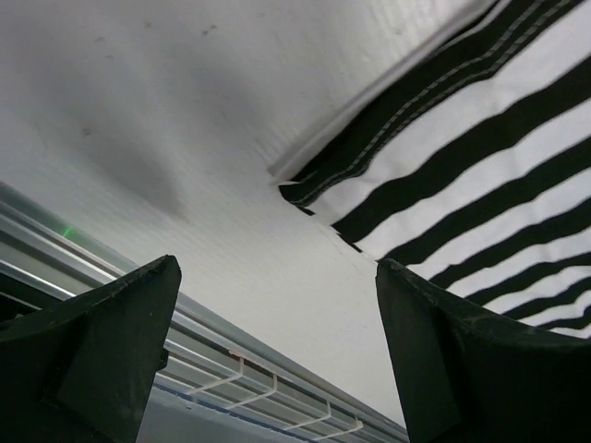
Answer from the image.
point (327, 113) camera depth: 13 cm
estimated depth of point (366, 40): 11 cm
point (366, 40) to point (37, 70) straight line: 10 cm
